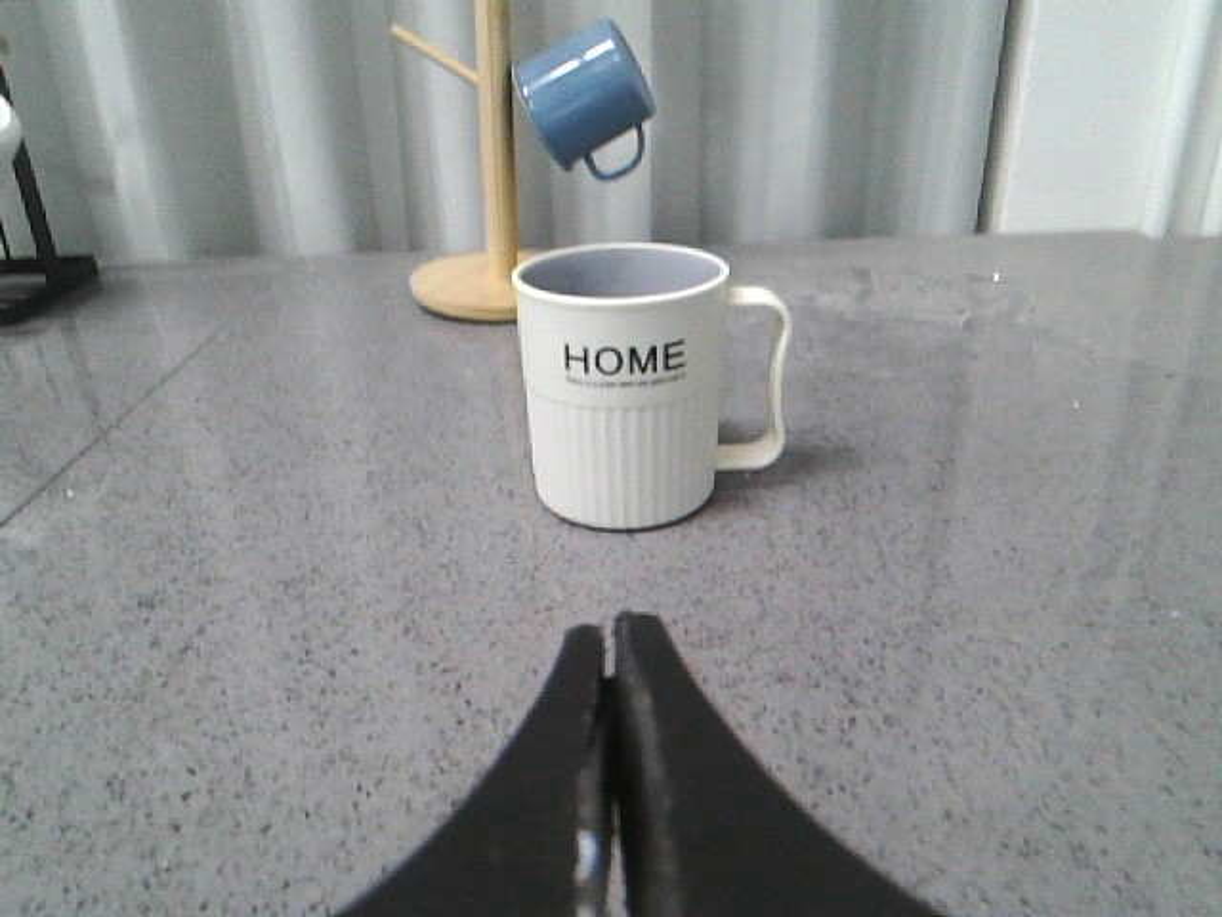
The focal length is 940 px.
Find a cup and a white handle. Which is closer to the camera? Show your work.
Cup: pixel (621, 323), depth ≈ 33.1 cm
White handle: pixel (736, 457), depth ≈ 40.2 cm
Depths: 33.1 < 40.2
Closer to the camera: cup
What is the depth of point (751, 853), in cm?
6.7
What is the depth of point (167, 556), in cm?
36.2
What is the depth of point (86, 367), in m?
0.545
